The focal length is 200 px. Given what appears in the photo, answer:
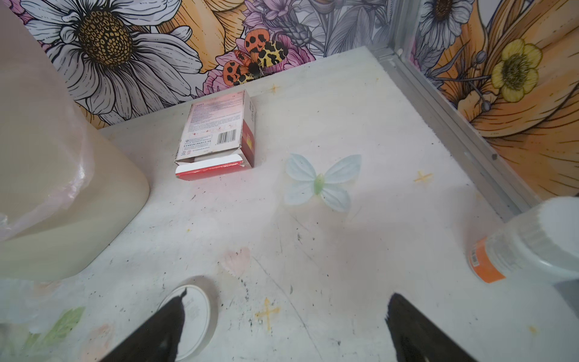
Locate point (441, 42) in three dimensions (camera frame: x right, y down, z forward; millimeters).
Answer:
(274, -239, 353)

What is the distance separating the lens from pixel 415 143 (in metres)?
0.275

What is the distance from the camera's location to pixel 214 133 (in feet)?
1.010

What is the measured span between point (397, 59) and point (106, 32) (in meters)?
0.561

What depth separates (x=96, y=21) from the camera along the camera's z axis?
36.6 centimetres

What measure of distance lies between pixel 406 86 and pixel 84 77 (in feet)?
2.104

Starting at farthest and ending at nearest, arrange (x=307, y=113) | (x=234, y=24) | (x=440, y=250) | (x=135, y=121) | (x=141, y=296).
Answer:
1. (x=135, y=121)
2. (x=234, y=24)
3. (x=307, y=113)
4. (x=141, y=296)
5. (x=440, y=250)

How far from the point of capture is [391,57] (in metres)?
0.406

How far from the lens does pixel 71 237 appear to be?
0.243 meters

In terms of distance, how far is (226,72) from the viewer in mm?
464

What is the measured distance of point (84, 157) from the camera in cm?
22.4

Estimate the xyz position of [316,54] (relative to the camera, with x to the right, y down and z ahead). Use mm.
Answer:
(74, -284, 458)

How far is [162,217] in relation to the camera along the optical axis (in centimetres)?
30.2

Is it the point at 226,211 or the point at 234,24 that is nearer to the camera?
the point at 226,211

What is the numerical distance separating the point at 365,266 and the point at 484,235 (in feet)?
0.398

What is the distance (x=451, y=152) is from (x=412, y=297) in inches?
7.15

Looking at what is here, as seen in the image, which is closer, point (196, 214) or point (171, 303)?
point (171, 303)
